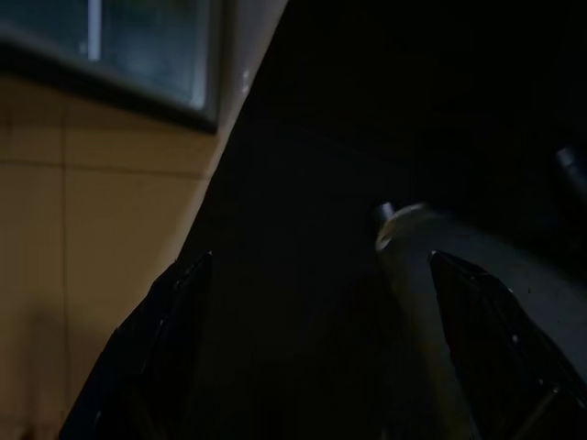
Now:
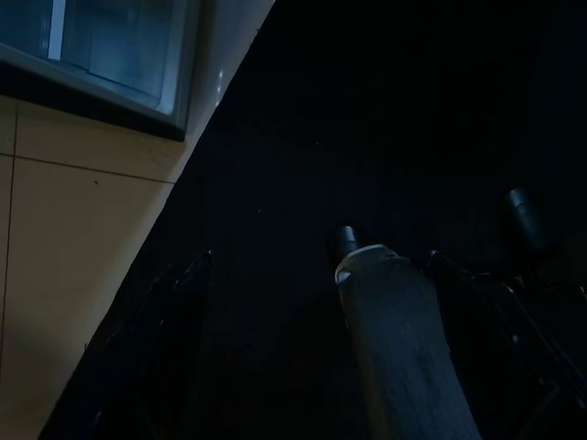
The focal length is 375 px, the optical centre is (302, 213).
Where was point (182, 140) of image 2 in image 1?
[214, 133]
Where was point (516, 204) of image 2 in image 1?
[566, 164]
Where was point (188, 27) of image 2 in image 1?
[212, 23]
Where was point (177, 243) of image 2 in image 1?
[217, 235]
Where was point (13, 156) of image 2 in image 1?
[62, 166]
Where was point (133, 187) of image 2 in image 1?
[172, 185]
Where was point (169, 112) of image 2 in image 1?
[201, 106]
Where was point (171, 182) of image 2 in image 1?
[207, 178]
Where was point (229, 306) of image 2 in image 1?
[272, 294]
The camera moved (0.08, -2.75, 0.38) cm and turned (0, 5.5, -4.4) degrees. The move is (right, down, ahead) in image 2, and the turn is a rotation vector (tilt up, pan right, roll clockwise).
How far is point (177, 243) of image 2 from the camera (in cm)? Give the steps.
In image 1: (217, 235)
Lens distortion: small
With the camera's turn undone = (217, 235) rotated by (0, -5.5, 4.4) degrees = (177, 227)
Disparity in y = 227 - 243 = -16 px
Pixels from centre = 227 - 213 = 14 px
Depth = (focal length × move down - pixels from centre × move ahead) / disparity = (375 × (-2.75) - 14 × 0.38) / (-16) = (-1031.25 - 5.32) / (-16) = -1036.57 / (-16) = 64.8 cm
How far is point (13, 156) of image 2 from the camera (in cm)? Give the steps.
In image 1: (62, 166)
Lens distortion: too large to triangulate
Depth ≈ 66.7 cm
